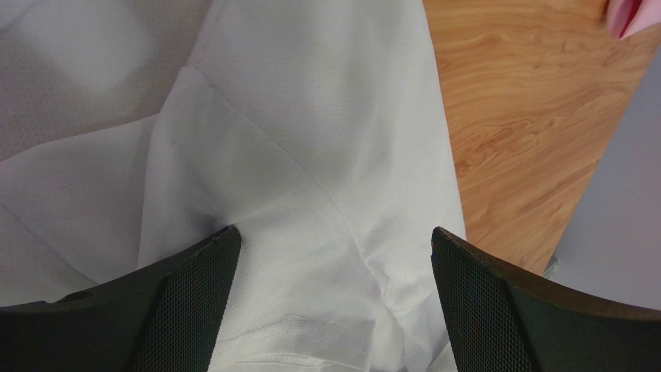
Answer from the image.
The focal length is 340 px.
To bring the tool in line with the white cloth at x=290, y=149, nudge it left.
